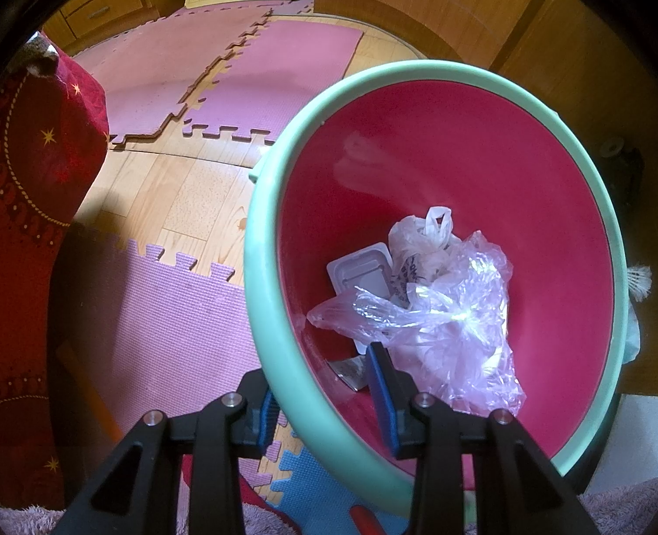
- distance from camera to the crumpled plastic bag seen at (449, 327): 6.5 inches
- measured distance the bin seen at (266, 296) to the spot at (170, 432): 2.2 inches
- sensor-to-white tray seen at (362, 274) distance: 12.3 inches
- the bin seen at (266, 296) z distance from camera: 3.2 inches
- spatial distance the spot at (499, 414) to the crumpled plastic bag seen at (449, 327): 4.1 inches
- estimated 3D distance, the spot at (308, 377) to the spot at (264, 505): 14.4 inches
